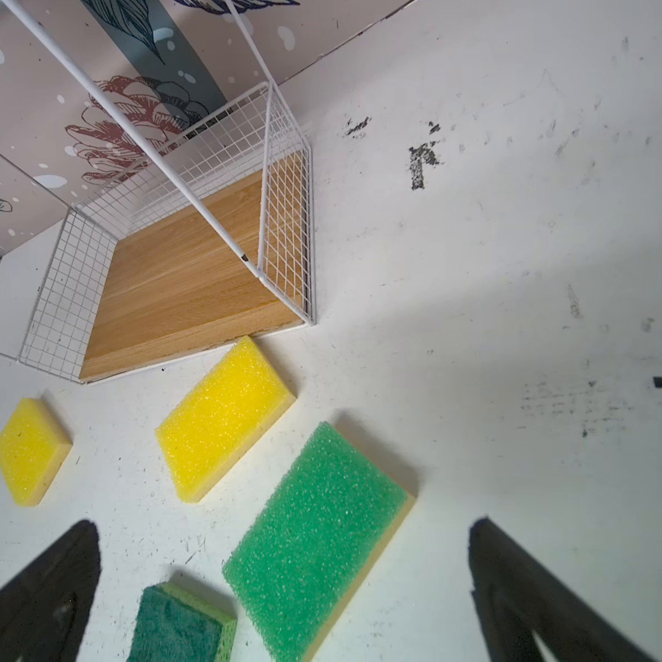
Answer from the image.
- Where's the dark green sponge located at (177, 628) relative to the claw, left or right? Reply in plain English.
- To reach the dark green sponge located at (177, 628), the hand has to go left.
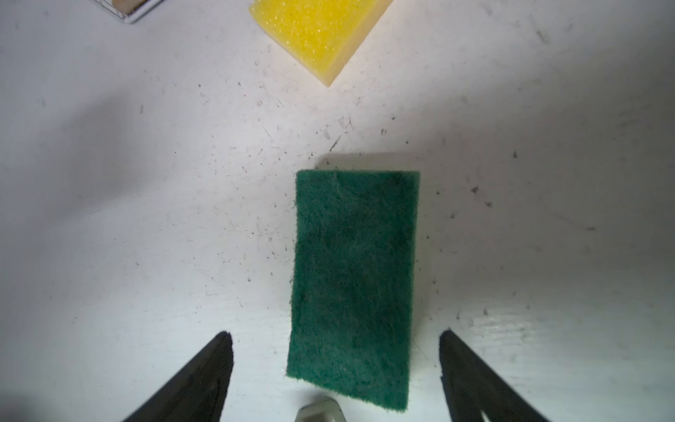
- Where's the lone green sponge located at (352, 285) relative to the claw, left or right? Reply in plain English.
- To reach the lone green sponge located at (352, 285), the hand has to go right.
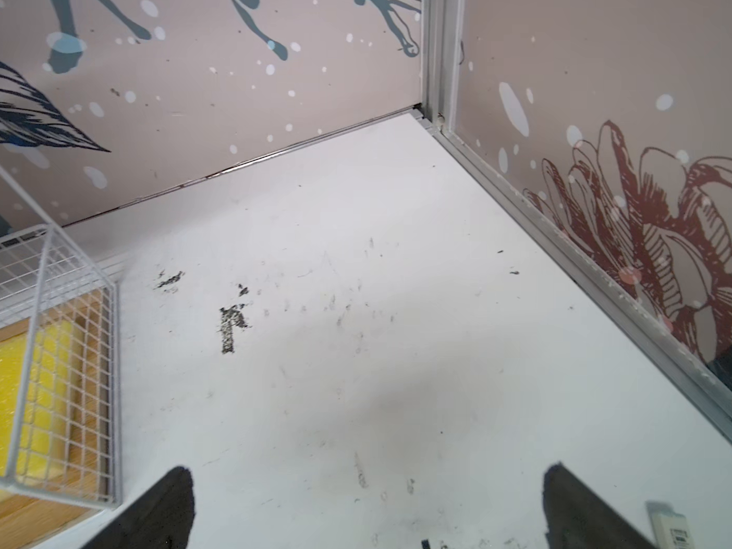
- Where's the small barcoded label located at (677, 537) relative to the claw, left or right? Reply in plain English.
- To reach the small barcoded label located at (677, 537), the hand has to go right.
